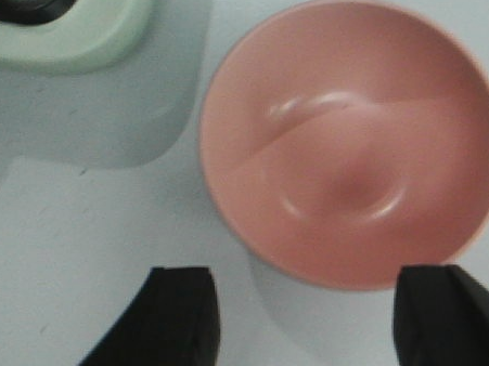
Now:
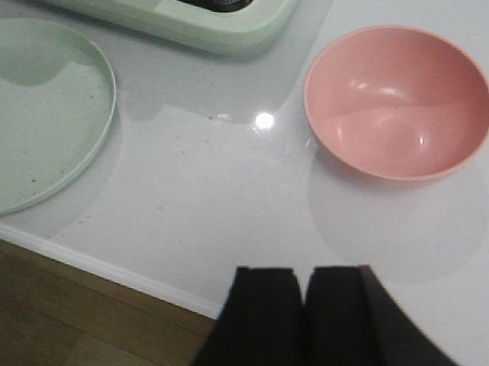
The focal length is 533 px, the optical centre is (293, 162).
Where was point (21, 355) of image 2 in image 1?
hidden
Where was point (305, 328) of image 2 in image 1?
on the gripper
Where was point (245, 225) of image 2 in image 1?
hidden
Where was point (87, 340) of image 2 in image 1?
hidden
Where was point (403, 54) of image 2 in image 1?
[345, 39]
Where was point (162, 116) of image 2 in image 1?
[12, 181]
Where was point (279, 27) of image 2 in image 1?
[141, 18]
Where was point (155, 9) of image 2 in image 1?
out of view
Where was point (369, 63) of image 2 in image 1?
[293, 63]
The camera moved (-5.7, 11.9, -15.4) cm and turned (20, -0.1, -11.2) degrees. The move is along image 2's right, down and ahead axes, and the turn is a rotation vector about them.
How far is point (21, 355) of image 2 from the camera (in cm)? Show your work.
In image 1: hidden, so can't triangulate
Depth by eye ≈ 109.2 cm
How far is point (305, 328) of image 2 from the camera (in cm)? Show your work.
In image 1: it moves with the camera, so can't triangulate
Depth by eye ≈ 9.4 cm
